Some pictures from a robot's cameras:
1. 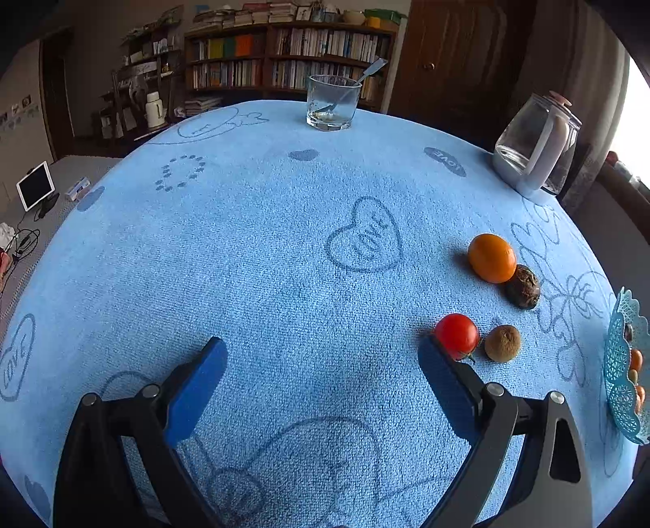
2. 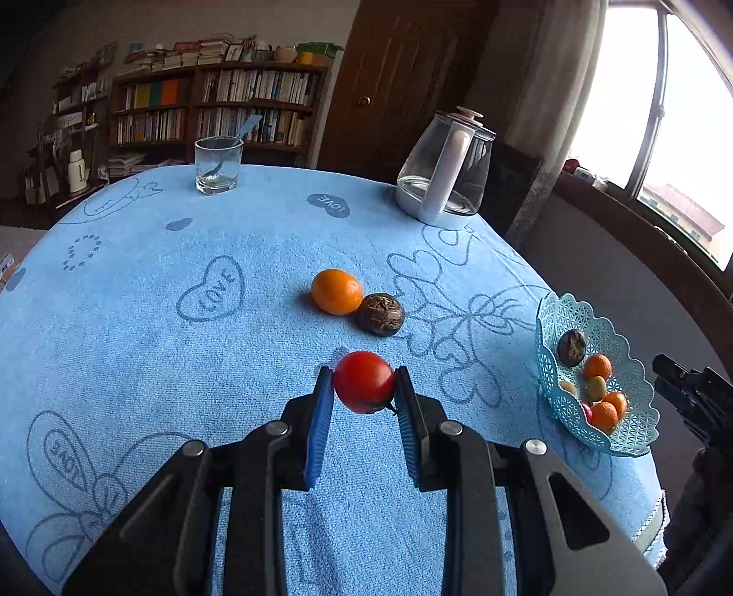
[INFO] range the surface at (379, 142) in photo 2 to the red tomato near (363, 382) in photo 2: 1847 mm.
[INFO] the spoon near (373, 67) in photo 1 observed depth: 228 mm.
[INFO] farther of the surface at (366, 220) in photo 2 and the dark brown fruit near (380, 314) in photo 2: The surface at (366, 220) in photo 2.
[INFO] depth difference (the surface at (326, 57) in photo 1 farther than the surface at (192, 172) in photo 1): 960 mm.
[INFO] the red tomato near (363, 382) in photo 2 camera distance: 109 mm.
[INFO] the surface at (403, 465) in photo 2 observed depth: 152 mm.
